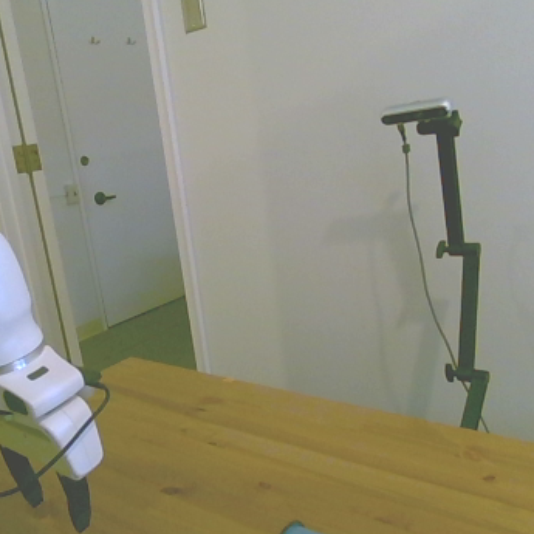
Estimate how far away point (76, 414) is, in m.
0.60
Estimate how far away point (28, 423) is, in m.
0.63
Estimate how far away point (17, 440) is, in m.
0.66
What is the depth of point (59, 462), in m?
0.61
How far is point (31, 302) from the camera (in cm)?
61.7
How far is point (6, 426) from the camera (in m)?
0.66
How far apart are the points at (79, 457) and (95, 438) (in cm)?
2.4
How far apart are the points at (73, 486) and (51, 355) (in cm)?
14.4
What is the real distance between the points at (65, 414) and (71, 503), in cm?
12.4
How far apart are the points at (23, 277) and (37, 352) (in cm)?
7.7
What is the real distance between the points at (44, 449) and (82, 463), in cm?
5.2
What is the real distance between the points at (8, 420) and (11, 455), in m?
0.07
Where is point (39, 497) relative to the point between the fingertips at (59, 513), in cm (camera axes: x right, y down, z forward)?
-3.1, -1.0, 2.5
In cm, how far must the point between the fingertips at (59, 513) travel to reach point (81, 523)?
4.9
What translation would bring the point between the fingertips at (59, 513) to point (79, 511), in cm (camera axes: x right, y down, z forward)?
3.4, -1.7, -4.3
